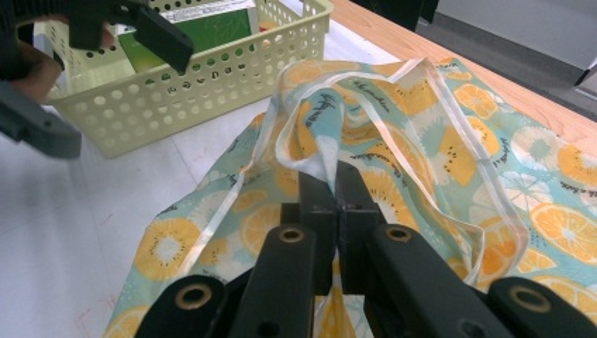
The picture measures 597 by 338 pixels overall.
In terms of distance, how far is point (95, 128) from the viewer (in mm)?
284

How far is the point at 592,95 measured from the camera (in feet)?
4.088

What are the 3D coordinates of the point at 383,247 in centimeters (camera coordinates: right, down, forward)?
(1.9, 1.7, 6.7)

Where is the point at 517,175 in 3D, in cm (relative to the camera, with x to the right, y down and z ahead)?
(18.6, 0.6, 25.7)

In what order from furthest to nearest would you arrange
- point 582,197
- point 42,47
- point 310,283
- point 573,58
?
point 573,58, point 42,47, point 582,197, point 310,283

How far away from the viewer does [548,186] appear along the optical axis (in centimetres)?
25.2

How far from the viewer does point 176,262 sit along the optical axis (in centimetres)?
20.5

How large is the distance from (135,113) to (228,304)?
0.937 feet

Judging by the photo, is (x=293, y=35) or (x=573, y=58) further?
(x=573, y=58)

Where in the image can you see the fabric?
(327,128)

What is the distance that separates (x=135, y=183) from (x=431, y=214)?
0.264 m

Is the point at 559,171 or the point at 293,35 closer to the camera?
the point at 559,171

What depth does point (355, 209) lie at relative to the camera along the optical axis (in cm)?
7.9

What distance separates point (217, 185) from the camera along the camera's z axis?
0.235 metres

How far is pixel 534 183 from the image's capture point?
0.832 feet

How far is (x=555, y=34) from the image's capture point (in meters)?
1.262

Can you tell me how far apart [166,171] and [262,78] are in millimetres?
144

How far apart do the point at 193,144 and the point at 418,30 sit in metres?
1.695
